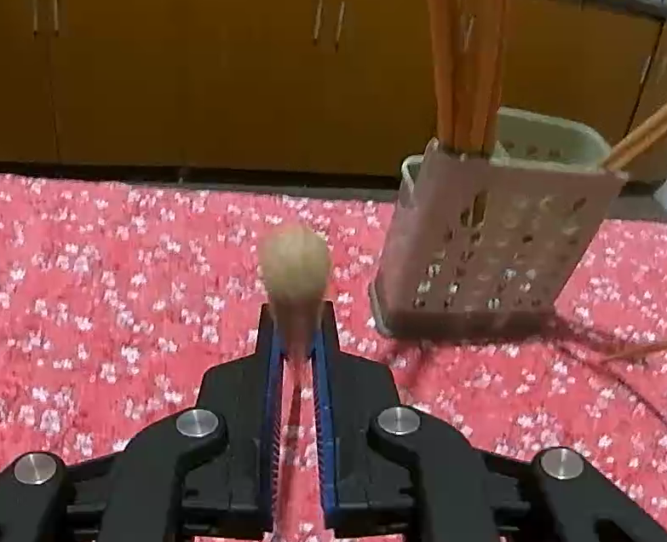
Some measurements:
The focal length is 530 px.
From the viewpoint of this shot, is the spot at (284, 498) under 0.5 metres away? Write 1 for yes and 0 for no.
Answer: 1
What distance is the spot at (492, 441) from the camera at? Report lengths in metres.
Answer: 0.302
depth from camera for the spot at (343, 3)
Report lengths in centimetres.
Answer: 125.8
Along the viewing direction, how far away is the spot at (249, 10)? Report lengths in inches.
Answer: 48.2
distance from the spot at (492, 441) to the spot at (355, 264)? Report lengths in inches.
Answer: 6.8
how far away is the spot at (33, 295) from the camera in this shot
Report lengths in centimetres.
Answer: 31.9
